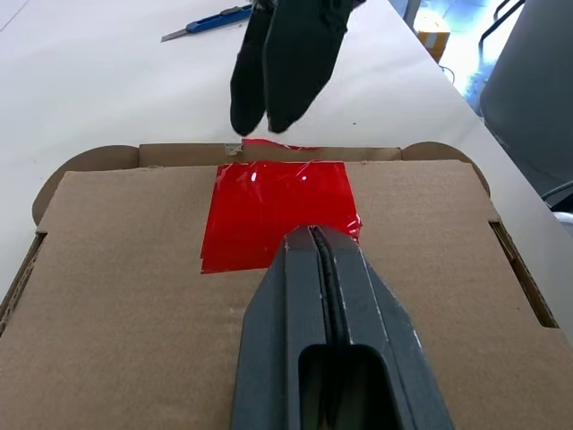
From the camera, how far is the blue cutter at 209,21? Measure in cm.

36.6

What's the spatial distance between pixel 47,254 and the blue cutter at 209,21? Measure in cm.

33.9

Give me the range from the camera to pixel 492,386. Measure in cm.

8.2

